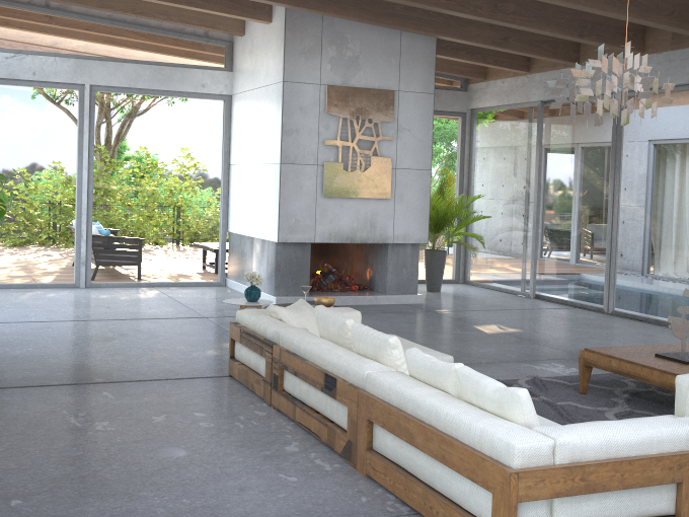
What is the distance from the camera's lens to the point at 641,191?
35.2ft

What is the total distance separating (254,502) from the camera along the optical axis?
13.8 ft

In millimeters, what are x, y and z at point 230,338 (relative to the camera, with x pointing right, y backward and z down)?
(-865, -6829, 602)

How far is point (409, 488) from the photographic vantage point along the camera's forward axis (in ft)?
13.8

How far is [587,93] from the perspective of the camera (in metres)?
5.59

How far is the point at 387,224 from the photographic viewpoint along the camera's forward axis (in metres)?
11.3

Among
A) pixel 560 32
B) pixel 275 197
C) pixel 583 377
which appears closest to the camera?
pixel 583 377

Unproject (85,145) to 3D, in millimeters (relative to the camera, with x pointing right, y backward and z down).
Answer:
(-3404, -11714, -1486)

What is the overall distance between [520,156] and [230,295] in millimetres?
4587

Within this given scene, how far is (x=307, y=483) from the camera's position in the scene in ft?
14.8

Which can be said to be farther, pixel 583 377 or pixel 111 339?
pixel 111 339

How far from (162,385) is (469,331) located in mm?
3944

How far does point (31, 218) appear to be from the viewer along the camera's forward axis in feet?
38.0

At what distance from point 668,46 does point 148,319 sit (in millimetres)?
6487

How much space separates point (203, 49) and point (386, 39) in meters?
2.77

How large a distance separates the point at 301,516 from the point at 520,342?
5236mm

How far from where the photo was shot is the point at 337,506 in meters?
4.20

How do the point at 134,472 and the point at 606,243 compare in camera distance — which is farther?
the point at 606,243

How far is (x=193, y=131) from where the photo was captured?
486 inches

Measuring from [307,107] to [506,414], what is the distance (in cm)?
737

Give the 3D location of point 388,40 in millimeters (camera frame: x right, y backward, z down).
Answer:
(546, -11051, -2707)

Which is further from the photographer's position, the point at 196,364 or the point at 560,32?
the point at 560,32

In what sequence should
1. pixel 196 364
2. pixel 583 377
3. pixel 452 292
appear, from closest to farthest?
pixel 583 377 < pixel 196 364 < pixel 452 292
